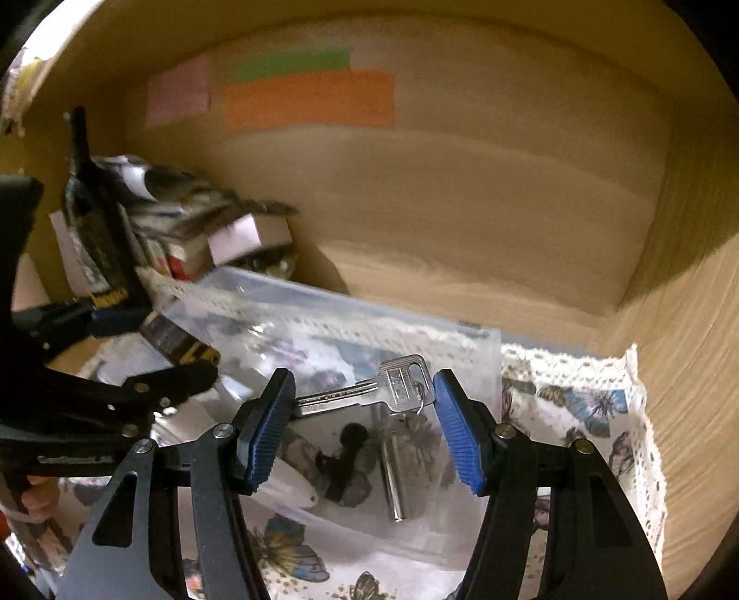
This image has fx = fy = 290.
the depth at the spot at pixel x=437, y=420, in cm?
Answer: about 21.4 cm
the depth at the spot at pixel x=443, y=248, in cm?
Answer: about 29.9 cm
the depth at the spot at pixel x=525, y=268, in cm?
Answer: about 28.0 cm
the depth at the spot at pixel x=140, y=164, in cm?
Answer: about 20.5 cm
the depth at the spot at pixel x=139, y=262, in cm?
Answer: about 26.7 cm
